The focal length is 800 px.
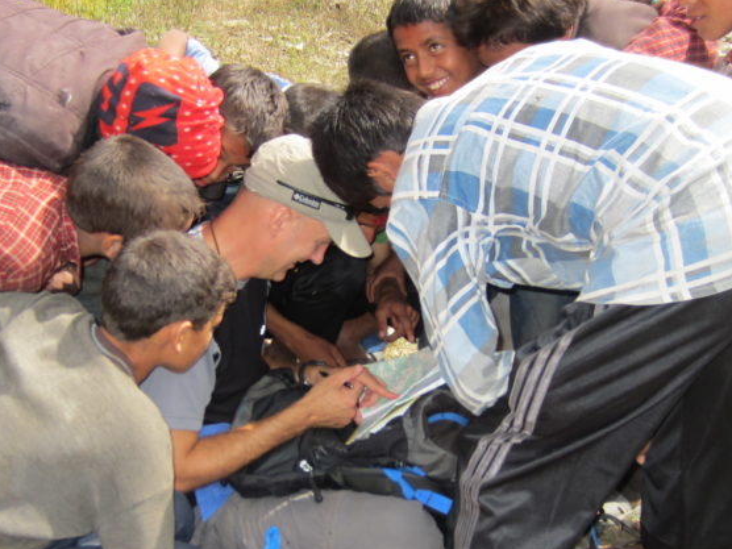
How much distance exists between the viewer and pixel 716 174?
1.41m

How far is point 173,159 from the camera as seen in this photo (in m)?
2.08

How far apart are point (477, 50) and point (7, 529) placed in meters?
1.90

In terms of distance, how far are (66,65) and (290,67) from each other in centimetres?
519

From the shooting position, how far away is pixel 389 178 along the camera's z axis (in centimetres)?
195

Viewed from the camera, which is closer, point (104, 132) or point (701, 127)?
point (701, 127)

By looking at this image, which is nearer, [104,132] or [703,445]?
[703,445]

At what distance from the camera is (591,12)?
8.75 ft

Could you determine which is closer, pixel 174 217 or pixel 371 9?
pixel 174 217

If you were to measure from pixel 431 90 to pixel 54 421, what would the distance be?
172cm

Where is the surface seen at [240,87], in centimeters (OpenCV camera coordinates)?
(-39, -57, 249)

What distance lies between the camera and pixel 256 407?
2.35 metres

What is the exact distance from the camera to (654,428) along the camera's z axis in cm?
158

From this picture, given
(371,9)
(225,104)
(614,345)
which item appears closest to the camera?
(614,345)

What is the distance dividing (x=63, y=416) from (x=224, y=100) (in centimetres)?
122

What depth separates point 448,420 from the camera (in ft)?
6.73

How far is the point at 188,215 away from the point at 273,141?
0.41 m

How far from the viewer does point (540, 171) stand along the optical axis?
150cm

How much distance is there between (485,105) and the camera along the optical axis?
1582mm

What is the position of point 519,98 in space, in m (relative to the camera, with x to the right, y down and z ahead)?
(0.29, -0.33, 1.55)

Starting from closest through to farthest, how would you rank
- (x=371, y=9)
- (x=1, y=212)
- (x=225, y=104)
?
(x=1, y=212), (x=225, y=104), (x=371, y=9)

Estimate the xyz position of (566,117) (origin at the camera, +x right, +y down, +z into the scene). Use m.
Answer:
(0.36, -0.28, 1.50)

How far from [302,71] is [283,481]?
5481mm
